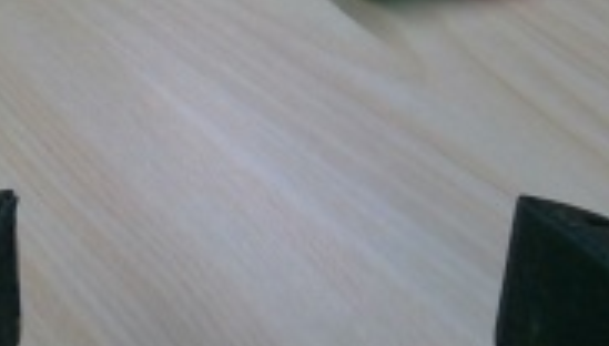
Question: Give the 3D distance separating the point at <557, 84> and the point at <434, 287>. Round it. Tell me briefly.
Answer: Roughly 7 centimeters.

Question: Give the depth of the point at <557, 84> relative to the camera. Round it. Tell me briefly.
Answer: Somewhere near 19 centimeters.

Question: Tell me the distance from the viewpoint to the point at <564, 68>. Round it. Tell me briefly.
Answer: Its depth is about 20 centimeters.

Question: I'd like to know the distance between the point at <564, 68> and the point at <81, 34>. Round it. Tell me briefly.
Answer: Around 13 centimeters, point to point.

